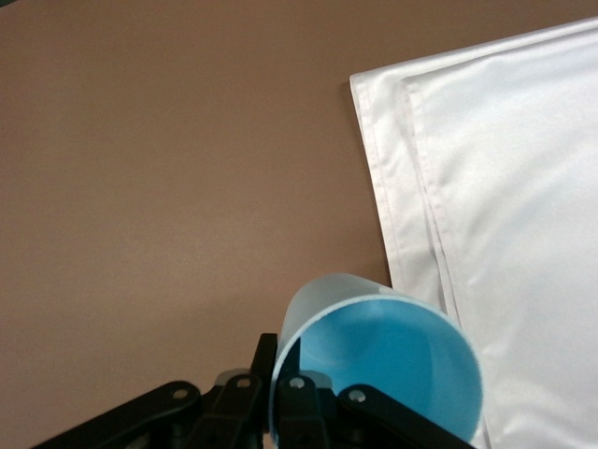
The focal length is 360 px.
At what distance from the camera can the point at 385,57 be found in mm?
334

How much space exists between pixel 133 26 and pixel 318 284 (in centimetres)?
32.7

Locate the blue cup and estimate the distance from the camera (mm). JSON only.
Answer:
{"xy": [383, 366], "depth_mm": 186}

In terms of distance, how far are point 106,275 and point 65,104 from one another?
17.3cm

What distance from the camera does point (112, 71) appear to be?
13.80 inches

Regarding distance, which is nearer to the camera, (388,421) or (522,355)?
(388,421)

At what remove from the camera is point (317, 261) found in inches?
12.97

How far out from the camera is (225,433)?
0.087 metres

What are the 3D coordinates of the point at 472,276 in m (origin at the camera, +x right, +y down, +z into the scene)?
(0.150, 0.042, 0.316)

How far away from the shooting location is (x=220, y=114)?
0.342 metres

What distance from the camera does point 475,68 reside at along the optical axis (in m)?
0.322

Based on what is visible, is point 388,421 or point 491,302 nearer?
point 388,421

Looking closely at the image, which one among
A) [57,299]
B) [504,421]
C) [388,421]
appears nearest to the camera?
[388,421]

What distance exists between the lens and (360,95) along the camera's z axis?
1.076 ft

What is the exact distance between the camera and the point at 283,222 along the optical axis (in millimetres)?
333

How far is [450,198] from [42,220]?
385 millimetres

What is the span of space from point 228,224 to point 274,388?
0.228 m

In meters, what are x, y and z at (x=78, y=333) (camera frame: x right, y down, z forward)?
(-0.211, 0.099, 0.340)
